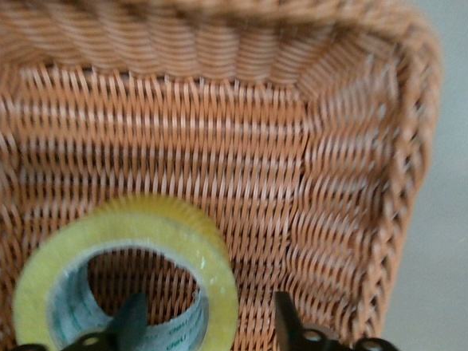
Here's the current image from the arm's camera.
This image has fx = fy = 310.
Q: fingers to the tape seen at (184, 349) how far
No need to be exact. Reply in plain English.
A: The separation between the fingertips and the tape seen at (184, 349) measures 33 mm.
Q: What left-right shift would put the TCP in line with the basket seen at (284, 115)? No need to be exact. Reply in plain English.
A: I need to move sideways to line up with the basket seen at (284, 115), and the move is 43 mm right.
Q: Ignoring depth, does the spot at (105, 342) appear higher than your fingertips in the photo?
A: No.
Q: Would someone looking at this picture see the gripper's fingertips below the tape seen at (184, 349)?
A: No.
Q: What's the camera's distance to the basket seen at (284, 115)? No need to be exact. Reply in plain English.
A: The basket seen at (284, 115) appears at a camera distance of 181 mm.
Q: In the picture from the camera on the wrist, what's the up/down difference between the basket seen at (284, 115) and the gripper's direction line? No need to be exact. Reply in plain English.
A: The TCP, moving up or down in the tool frame to center on the basket seen at (284, 115), needs to go 103 mm up.
